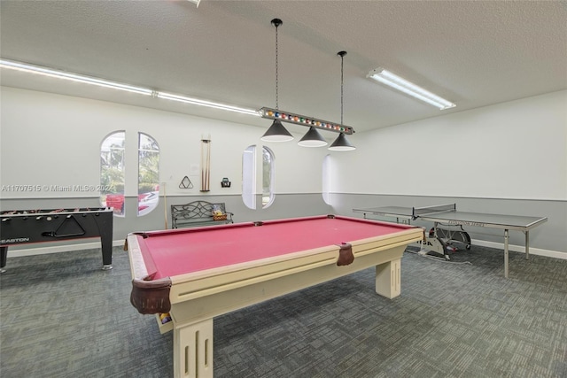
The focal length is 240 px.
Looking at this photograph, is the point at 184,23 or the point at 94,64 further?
the point at 94,64

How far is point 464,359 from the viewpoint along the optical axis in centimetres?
170

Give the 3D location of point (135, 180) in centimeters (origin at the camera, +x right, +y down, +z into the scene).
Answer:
(-306, -18, 490)

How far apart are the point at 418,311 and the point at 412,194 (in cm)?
416

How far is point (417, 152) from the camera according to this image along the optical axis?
5.79m

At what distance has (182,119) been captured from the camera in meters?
5.40

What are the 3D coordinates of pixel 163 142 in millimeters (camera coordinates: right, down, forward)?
(-2615, -1023, 5176)

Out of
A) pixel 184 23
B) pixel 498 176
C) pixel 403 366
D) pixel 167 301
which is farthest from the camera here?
pixel 498 176

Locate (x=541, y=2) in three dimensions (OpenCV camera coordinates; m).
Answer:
(2.24, -1.62, 2.06)

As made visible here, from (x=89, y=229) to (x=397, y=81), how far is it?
4.94 meters

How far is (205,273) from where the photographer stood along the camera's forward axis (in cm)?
130

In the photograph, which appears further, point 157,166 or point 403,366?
point 157,166

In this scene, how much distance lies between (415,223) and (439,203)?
2.40ft

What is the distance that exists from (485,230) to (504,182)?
1.00 meters

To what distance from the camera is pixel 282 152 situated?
698 cm

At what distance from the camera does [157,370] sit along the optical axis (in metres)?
1.61

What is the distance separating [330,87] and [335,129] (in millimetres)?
933

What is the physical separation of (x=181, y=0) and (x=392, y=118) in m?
4.95

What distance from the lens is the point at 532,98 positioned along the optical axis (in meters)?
4.22

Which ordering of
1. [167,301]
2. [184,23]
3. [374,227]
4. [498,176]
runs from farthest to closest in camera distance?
[498,176] > [374,227] > [184,23] > [167,301]

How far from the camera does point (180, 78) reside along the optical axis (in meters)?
3.55

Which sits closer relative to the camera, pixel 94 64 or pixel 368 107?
pixel 94 64

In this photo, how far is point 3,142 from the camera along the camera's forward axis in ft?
12.9
